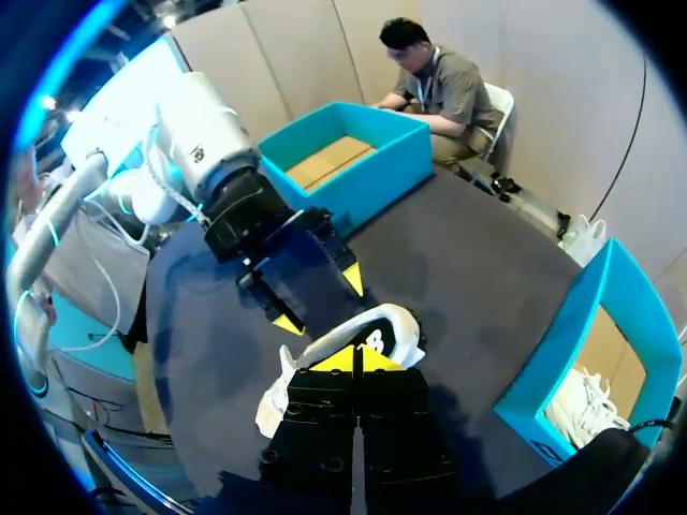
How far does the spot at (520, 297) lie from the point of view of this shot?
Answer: 0.313 metres.
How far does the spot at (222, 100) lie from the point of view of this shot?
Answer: 0.187 metres.
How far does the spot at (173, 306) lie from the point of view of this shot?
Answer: 0.490 metres.
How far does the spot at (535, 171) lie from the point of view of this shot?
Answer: 1.049 metres.
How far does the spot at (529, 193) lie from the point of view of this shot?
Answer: 1.219 metres.
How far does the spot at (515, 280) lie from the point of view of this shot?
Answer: 0.329 metres.
